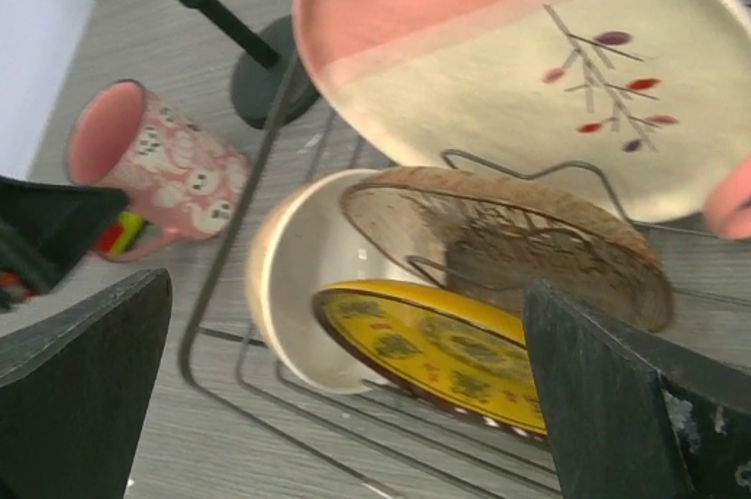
Query: To close the sideways distance to the pink mug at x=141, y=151, should the arm shift right or left as seen by the wrist camera?
Result: left
Query: Which way should the camera pan to push the pink mug out of the frame as quickly as possible: left or right?
Result: right
